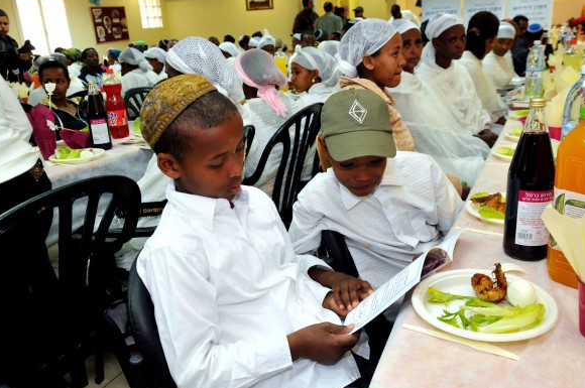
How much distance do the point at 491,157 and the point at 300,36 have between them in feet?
26.6

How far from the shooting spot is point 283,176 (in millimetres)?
2512

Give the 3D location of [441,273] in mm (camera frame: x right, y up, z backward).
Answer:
(317, -170, -999)

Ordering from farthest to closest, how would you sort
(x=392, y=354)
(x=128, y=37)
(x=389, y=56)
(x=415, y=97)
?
(x=128, y=37)
(x=415, y=97)
(x=389, y=56)
(x=392, y=354)

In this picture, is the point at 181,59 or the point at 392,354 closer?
the point at 392,354

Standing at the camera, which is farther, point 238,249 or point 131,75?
point 131,75

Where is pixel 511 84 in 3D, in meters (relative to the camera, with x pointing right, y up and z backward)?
(2.42, 1.21, -5.16)

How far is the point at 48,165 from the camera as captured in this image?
2402mm

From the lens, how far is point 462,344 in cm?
78

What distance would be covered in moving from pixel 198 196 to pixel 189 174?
5 centimetres

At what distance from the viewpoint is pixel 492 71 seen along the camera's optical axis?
4.94 m

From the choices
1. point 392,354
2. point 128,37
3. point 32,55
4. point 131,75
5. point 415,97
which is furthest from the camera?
point 128,37

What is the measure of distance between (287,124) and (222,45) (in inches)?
239

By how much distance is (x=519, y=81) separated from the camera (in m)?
5.35

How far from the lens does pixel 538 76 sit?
3413 millimetres

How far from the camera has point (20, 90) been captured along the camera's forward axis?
308 cm

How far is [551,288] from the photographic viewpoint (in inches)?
36.5

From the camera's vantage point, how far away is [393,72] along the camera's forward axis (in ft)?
8.03

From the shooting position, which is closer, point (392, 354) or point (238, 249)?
point (392, 354)

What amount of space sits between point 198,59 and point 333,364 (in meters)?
1.91

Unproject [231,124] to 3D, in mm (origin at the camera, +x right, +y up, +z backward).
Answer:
(-135, 154, -1037)

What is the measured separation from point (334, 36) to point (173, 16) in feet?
22.8

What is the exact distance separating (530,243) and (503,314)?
0.28 m
